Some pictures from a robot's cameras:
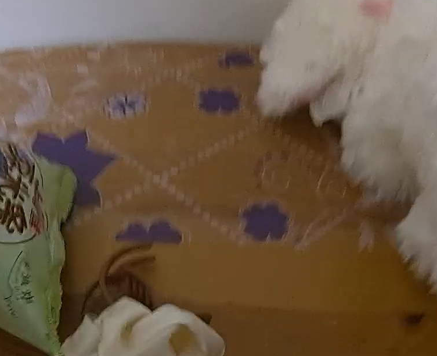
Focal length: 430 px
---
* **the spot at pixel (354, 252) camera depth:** 22.0 centimetres
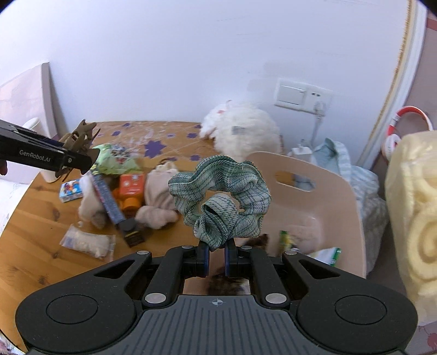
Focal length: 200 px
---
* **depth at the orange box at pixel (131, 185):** 37.7 centimetres
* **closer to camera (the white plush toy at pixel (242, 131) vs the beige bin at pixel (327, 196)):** the beige bin
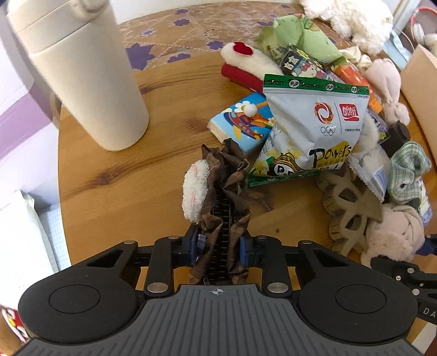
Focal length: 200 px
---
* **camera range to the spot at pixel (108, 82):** 11.8 centimetres
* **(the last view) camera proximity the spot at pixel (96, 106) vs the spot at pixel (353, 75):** the spot at pixel (96, 106)
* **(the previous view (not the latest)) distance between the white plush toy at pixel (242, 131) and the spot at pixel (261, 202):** 30.7 centimetres
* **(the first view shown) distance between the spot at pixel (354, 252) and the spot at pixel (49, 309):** 15.4 centimetres
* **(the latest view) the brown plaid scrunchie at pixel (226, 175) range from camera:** 13.8 centimetres
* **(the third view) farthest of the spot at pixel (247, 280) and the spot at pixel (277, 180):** the spot at pixel (277, 180)
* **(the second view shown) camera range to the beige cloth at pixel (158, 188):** 34.8 centimetres
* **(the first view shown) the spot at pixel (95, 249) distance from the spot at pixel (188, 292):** 5.4 centimetres
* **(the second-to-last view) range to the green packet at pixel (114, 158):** 39.2 centimetres
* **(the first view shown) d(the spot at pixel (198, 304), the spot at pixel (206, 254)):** 2.8 centimetres
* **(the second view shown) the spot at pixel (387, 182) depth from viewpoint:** 34.0 centimetres
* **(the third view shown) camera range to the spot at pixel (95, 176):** 18.4 centimetres
